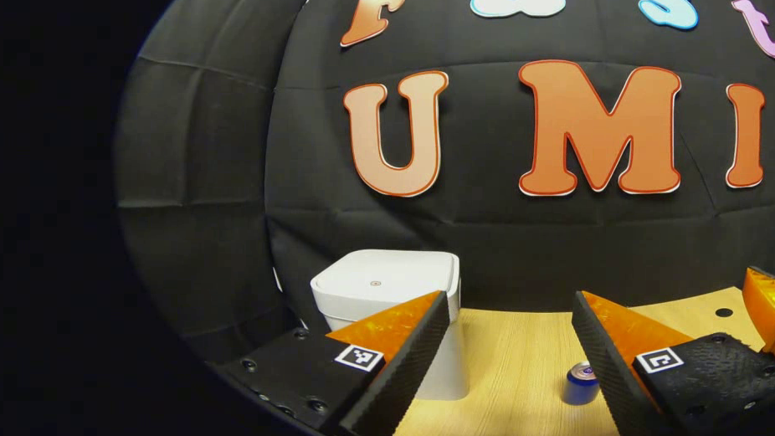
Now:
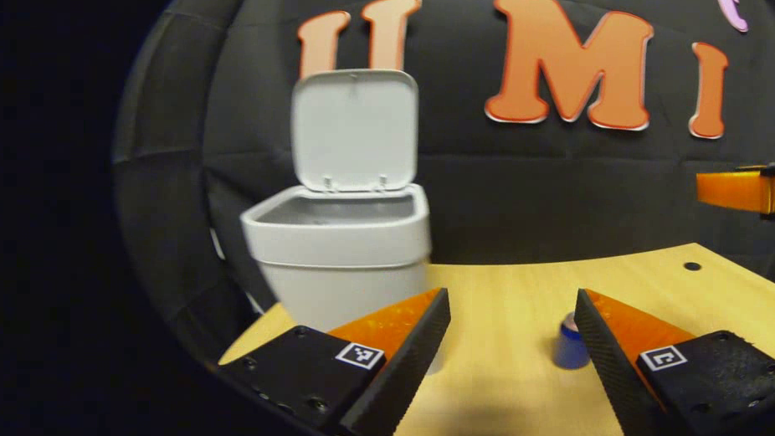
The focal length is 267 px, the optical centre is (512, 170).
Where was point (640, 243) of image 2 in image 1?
[674, 295]
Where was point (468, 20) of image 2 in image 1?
[496, 92]
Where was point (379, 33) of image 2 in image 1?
[416, 111]
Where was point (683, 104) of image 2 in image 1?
[717, 155]
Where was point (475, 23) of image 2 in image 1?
[503, 95]
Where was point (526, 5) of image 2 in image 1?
[549, 75]
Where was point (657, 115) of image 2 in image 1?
[690, 172]
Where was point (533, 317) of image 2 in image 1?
[556, 361]
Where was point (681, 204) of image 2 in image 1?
[718, 255]
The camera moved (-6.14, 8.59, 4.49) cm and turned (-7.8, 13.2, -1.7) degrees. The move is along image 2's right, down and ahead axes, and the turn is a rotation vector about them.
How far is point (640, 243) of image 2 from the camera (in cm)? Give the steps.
In image 1: (674, 295)
Lens distortion: too large to triangulate
Depth by eye ≈ 63.5 cm
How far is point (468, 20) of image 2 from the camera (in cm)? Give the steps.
In image 1: (496, 92)
Lens distortion: too large to triangulate
Depth by eye ≈ 46.8 cm
